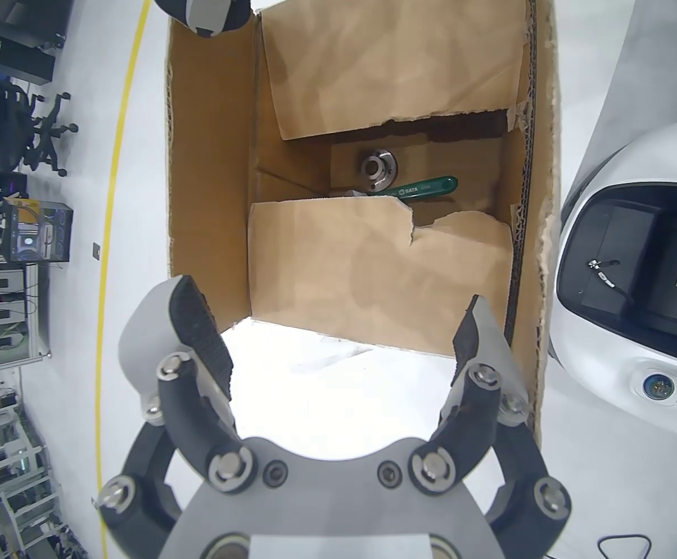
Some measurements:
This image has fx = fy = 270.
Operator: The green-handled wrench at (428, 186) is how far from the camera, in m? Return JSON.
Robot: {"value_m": 0.327}
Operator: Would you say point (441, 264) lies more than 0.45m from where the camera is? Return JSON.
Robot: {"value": false}
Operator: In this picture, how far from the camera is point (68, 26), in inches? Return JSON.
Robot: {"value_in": 80.9}
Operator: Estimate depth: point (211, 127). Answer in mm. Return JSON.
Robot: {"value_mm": 223}
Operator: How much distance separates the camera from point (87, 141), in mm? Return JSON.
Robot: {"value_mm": 1875}
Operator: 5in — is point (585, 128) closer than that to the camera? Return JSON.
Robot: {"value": false}
